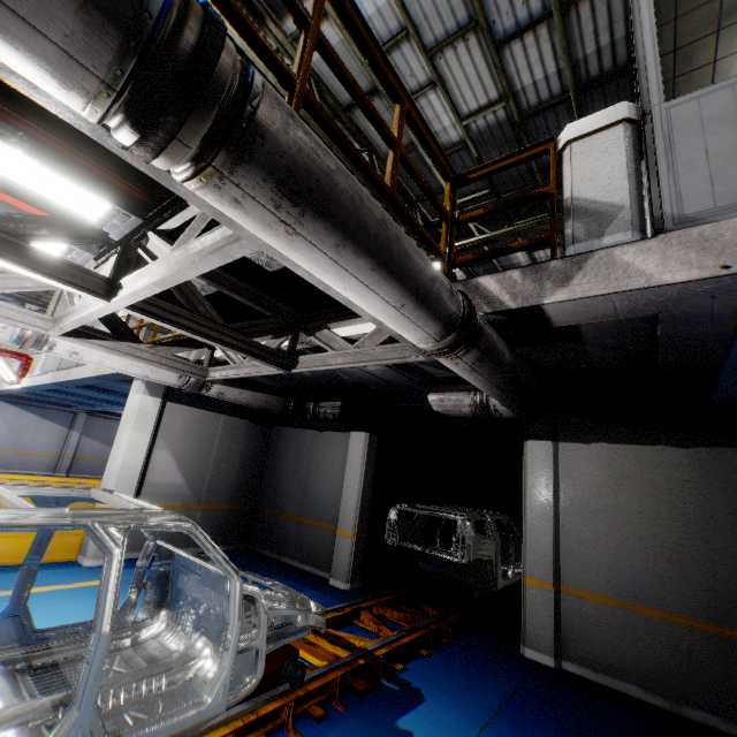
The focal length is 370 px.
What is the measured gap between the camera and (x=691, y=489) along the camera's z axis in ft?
16.6

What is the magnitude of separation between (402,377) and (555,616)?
13.8 feet

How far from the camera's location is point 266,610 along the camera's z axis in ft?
10.2

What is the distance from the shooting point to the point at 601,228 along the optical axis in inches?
114

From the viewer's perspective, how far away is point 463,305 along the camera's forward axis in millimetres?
2582

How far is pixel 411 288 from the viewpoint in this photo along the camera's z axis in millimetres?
2074

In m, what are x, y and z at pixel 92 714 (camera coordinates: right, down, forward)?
(-1.57, 1.98, 2.10)

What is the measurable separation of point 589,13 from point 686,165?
4.73m

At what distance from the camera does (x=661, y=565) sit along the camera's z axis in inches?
197

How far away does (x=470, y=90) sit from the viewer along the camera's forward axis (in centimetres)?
668

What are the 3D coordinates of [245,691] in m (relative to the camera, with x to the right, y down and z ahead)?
(-0.96, 2.53, 2.88)

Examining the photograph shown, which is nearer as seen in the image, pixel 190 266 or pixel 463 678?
pixel 190 266

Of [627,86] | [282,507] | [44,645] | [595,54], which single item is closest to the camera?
[44,645]

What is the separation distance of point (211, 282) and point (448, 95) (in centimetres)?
593

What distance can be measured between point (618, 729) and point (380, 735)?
2750 millimetres

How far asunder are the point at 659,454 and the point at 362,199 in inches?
236

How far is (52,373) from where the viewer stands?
12.0 m

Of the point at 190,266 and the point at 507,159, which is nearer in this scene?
the point at 190,266

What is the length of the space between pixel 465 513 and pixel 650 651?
3.14 meters

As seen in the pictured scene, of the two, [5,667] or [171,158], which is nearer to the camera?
[171,158]

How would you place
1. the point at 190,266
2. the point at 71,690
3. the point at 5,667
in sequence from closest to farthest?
the point at 190,266
the point at 71,690
the point at 5,667

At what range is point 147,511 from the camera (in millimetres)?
2670

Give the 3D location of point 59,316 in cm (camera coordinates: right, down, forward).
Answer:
(-349, -59, 416)
